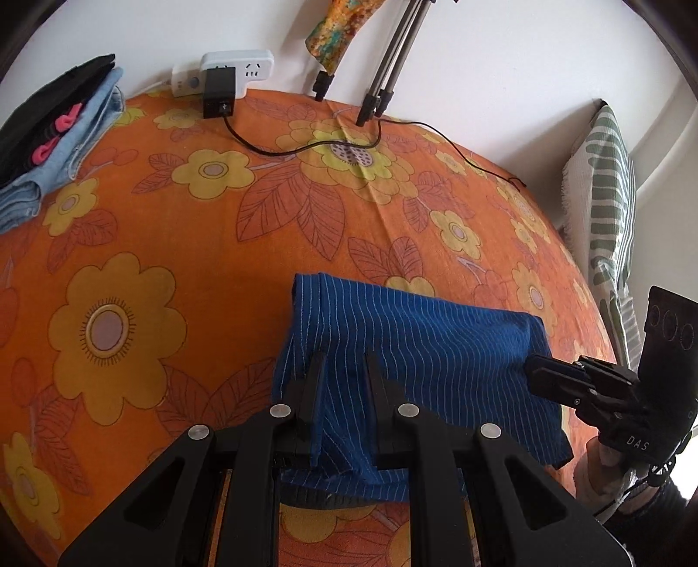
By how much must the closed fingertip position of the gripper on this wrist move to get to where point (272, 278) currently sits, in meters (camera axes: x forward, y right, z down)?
(0.033, -0.044, -0.041)

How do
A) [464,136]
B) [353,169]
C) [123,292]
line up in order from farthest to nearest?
[464,136]
[353,169]
[123,292]

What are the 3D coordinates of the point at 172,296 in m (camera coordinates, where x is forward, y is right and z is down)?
(0.134, -0.100, 0.004)

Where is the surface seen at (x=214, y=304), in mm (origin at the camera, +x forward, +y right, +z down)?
(141, -74, 9)

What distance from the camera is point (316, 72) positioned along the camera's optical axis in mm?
316

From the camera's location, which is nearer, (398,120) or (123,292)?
(123,292)

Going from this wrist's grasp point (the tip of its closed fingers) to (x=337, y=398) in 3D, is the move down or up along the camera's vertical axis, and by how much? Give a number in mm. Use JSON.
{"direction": "down", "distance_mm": 18}

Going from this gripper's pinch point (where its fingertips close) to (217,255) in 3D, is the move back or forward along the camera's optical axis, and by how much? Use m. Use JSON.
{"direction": "forward", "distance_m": 0.027}

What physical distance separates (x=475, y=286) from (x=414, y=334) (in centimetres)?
11.8

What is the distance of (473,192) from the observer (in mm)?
356

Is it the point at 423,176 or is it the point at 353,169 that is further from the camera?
the point at 423,176

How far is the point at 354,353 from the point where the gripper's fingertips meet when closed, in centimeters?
0.6

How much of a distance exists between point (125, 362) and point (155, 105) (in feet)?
1.11

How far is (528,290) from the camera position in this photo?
0.28 metres

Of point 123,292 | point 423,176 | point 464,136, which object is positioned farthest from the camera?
point 464,136

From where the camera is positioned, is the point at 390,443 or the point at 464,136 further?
the point at 464,136

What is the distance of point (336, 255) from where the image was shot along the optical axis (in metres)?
0.19

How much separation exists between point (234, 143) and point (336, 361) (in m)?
0.23

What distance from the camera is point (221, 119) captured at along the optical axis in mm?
241

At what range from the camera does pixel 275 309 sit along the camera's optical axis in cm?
15.4

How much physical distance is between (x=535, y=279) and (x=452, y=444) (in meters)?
0.34

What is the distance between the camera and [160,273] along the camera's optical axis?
0.450 feet

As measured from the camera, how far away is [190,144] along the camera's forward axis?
8.05 inches

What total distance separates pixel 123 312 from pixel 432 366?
18.4 cm

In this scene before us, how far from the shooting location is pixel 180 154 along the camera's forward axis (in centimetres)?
19.3

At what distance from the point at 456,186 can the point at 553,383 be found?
0.30m

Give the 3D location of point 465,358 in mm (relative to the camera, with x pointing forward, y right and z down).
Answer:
(154, 77, 43)
